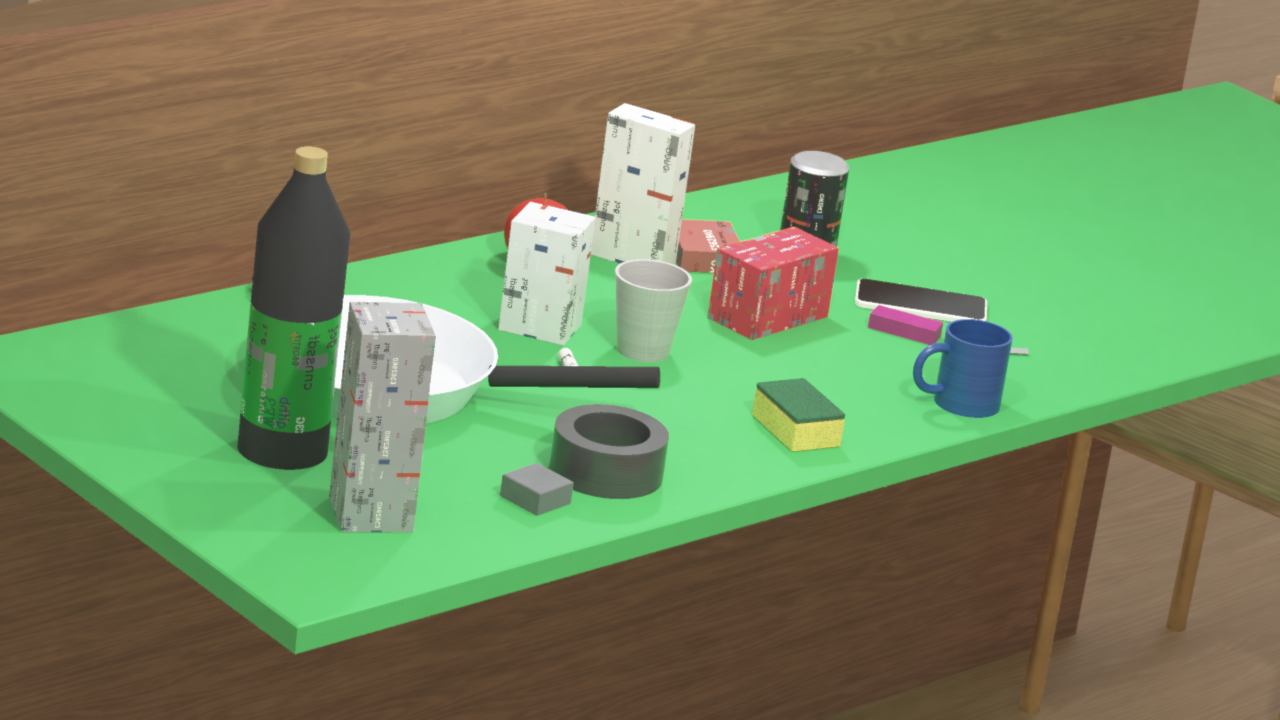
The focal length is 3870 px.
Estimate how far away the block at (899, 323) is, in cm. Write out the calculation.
True span ≈ 8.1 cm
Edge pixels: (869, 315), (940, 334)
Span in the image = √((940 - 869)² + (334 - 315)²) = 73 px
Depth = focal length · true span / span in the image = 3870 · 8.1 / 73 = 429.4 cm
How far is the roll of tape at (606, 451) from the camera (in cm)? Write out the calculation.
True span ≈ 11.1 cm
Edge pixels: (552, 444), (665, 459)
Span in the image = √((665 - 552)² + (459 - 444)²) = 114 px
Depth = focal length · true span / span in the image = 3870 · 11.1 / 114 = 376.8 cm
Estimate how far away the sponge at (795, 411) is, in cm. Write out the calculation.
True span ≈ 10.3 cm
Edge pixels: (761, 382), (834, 446)
Span in the image = √((834 - 761)² + (446 - 382)²) = 97 px
Depth = focal length · true span / span in the image = 3870 · 10.3 / 97 = 410.9 cm
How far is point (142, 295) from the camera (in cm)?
412.0
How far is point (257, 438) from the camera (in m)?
3.71
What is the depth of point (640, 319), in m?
4.02
